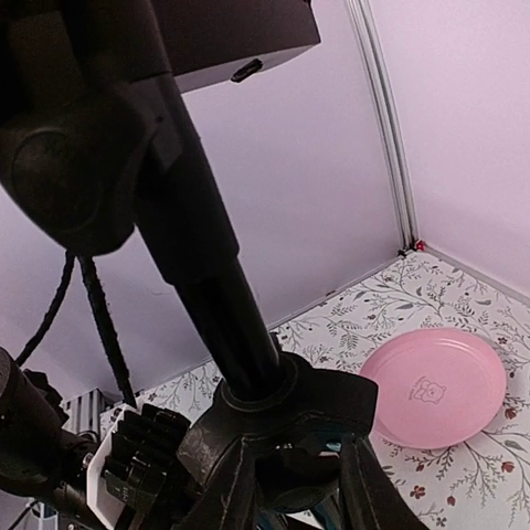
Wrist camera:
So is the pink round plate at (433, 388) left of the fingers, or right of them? For the pink round plate at (433, 388), it's right.
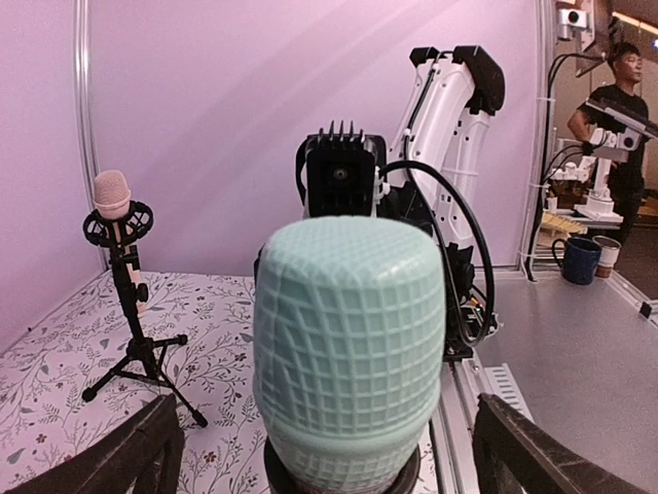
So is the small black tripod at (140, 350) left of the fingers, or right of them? For the small black tripod at (140, 350), it's left.
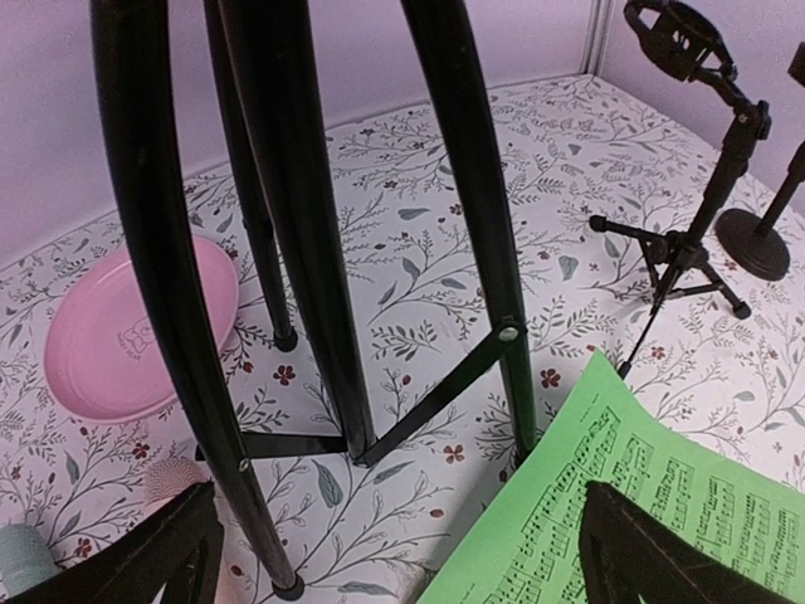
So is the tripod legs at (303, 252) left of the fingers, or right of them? For the tripod legs at (303, 252), it's left.
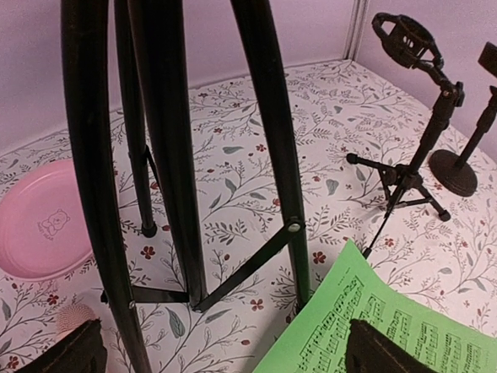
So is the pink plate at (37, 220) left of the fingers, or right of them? For the pink plate at (37, 220), it's left.
